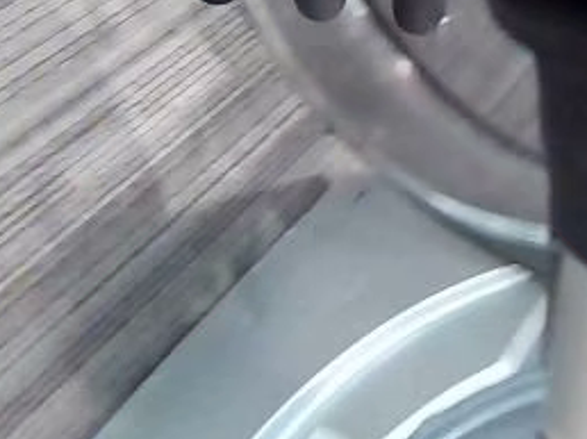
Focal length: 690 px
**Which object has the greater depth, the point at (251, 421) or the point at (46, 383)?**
the point at (46, 383)

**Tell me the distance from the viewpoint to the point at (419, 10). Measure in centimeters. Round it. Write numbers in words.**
fifteen centimetres

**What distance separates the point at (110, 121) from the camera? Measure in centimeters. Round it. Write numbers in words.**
sixty centimetres

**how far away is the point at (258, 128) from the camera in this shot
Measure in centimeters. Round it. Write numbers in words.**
sixty-seven centimetres

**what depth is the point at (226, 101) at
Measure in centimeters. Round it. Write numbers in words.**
sixty-five centimetres

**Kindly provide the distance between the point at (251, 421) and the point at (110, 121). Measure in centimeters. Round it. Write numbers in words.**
twenty-eight centimetres

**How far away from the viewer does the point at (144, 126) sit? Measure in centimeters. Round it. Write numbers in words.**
sixty-one centimetres

